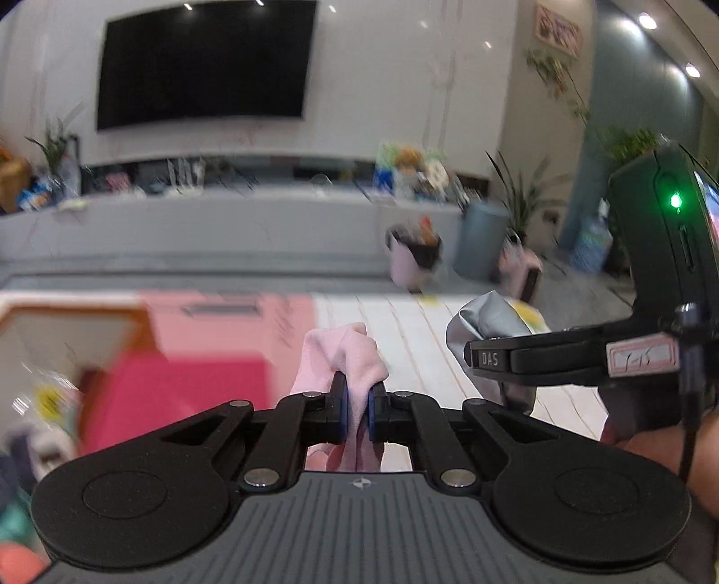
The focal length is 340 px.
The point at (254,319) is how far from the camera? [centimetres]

46 cm

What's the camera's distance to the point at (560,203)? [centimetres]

203 cm

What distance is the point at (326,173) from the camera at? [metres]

1.73 m

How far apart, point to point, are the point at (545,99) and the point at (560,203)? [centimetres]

75 cm

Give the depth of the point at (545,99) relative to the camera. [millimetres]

1641 mm

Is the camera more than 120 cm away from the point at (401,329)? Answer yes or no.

no

